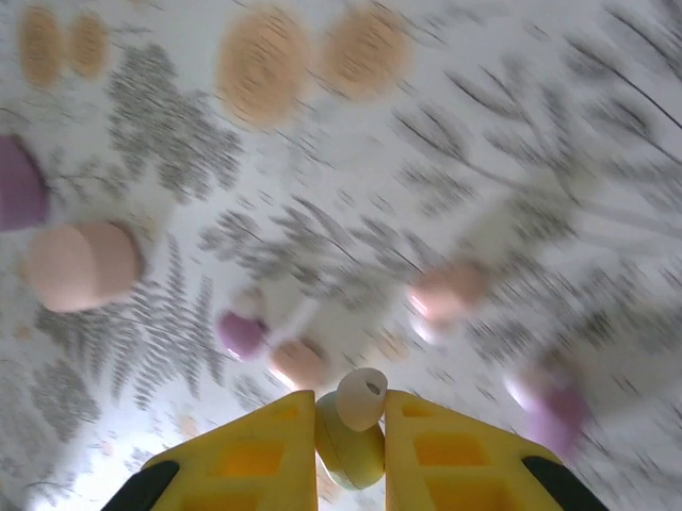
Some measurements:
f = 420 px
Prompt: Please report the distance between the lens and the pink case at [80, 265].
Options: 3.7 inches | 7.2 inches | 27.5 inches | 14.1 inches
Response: 7.2 inches

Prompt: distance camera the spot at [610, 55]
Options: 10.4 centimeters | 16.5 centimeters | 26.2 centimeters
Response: 10.4 centimeters

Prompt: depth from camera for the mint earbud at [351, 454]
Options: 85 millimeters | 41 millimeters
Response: 85 millimeters

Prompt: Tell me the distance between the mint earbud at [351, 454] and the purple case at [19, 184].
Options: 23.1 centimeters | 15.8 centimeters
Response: 23.1 centimeters

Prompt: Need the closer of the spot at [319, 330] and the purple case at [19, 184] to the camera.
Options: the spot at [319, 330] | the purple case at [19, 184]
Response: the spot at [319, 330]

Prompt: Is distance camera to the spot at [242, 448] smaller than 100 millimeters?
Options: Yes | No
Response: Yes

